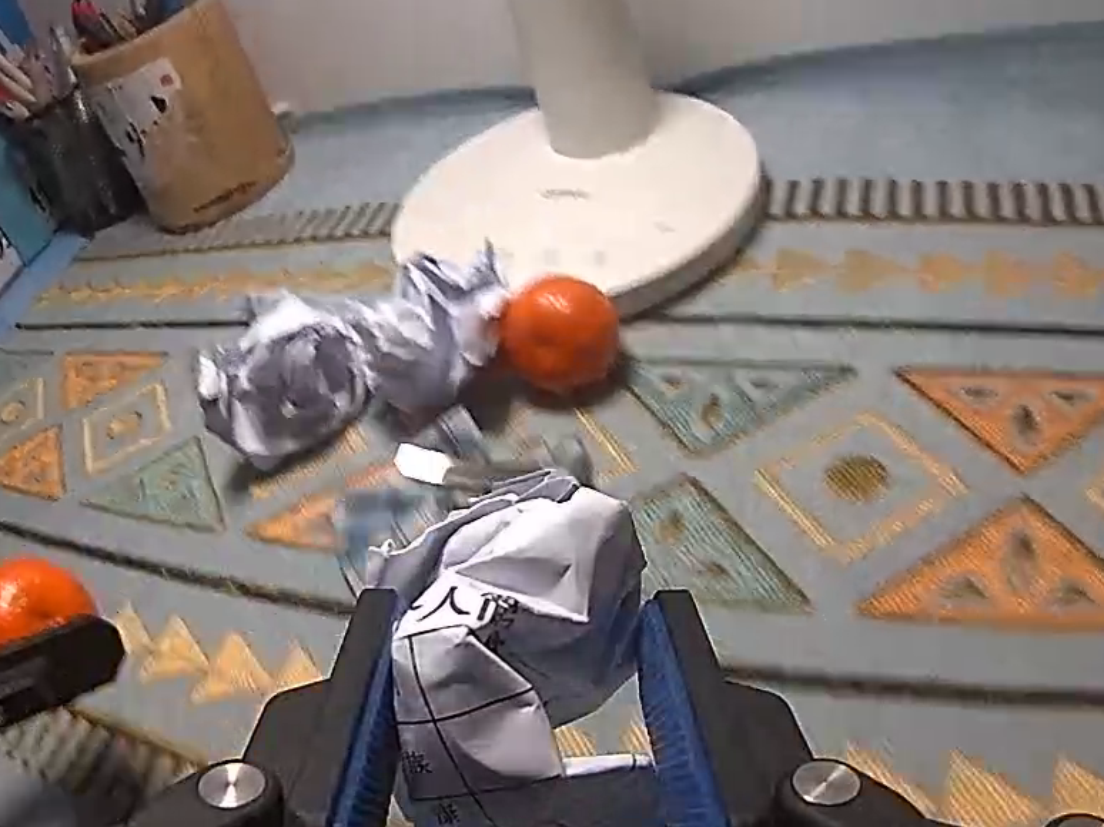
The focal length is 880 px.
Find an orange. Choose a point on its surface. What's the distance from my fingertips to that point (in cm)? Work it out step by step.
Where the fingertips would meet: at (522, 632), depth ≈ 12.9 cm
Orange: at (556, 330), depth ≈ 28.0 cm
Ahead = object depth − fingertip depth = 28.0 − 12.9 = 15.1 cm
Right of the fingertips ≈ 1.2 cm
Down from the fingertips ≈ -5.6 cm
Total distance = √(ahead² + right² + down²) = √(15.1² + 1.2² + (-5.6)²) = 16.1 cm
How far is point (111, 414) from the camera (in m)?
0.381
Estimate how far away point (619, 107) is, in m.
0.361
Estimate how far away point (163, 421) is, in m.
0.363
